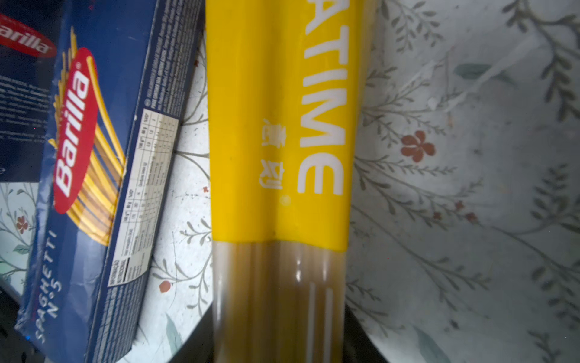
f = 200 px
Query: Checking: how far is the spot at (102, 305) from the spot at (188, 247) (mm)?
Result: ~52 mm
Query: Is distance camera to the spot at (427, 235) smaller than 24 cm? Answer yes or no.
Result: Yes
